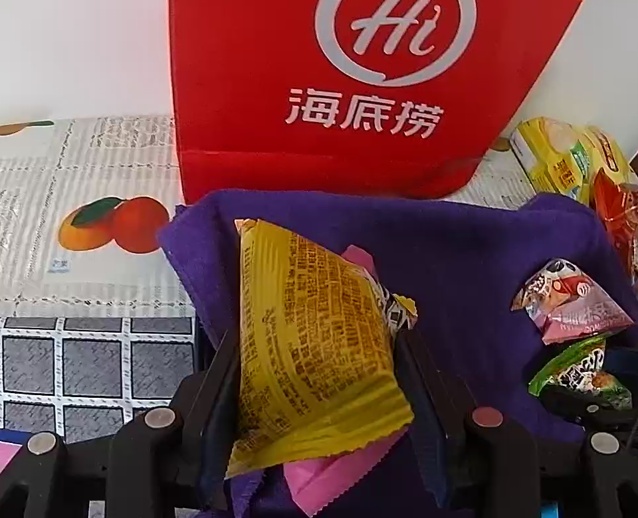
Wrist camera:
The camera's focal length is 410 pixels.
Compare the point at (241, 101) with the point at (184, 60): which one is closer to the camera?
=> the point at (184, 60)
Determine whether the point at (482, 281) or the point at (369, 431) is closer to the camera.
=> the point at (369, 431)
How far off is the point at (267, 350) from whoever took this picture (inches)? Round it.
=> roughly 4 in
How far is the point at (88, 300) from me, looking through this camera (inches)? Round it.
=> roughly 9 in
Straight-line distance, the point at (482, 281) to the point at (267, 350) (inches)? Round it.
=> roughly 9 in
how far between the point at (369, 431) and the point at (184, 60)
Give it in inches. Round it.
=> roughly 7 in
